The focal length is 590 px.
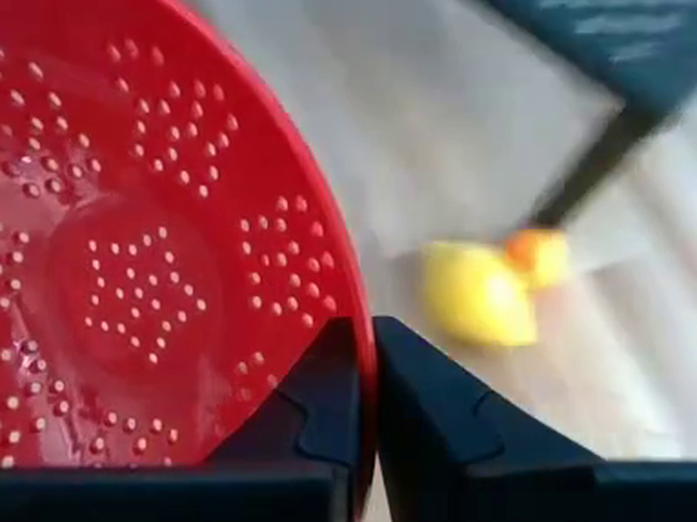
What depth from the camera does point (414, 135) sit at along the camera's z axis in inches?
13.56

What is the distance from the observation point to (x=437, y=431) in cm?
6.6

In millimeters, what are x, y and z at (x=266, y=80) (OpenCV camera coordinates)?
(-51, -112, 361)

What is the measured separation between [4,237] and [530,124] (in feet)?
0.942

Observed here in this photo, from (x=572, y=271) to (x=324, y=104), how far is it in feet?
0.554

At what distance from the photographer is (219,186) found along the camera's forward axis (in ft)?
0.408

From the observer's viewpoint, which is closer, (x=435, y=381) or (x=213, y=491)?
(x=213, y=491)

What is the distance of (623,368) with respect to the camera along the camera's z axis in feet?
0.984

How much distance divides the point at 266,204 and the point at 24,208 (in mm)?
65

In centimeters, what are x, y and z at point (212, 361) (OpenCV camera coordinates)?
(-3.2, 2.3, 13.8)

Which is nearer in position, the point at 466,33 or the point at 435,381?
the point at 435,381

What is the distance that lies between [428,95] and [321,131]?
0.222ft

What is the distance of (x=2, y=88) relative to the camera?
4.78 inches

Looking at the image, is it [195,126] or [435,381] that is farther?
[195,126]

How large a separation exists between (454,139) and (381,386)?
276 mm

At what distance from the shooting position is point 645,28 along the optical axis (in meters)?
0.200

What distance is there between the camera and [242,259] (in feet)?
0.422

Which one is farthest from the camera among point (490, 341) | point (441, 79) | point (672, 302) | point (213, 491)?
point (441, 79)

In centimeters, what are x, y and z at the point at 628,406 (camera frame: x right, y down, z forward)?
(13.4, 7.0, 29.5)

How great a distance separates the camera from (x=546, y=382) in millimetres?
299

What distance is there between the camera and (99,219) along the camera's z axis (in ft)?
0.458

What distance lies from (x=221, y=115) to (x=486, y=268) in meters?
0.190

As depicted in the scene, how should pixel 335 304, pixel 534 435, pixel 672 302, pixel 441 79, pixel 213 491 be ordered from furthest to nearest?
1. pixel 441 79
2. pixel 672 302
3. pixel 335 304
4. pixel 534 435
5. pixel 213 491
